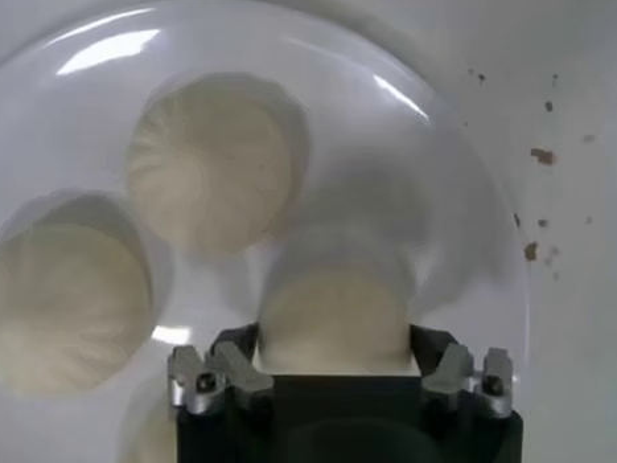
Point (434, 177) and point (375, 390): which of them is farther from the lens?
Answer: Probably point (434, 177).
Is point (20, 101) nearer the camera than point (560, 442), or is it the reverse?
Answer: Point (20, 101), it seems.
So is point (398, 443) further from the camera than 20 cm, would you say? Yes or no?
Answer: No
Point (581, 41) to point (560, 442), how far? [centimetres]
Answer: Somewhere around 24.0 cm.
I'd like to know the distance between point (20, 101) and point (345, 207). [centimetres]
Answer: The distance is about 16.8 cm.
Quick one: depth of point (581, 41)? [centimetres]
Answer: Estimated at 25.3 cm.
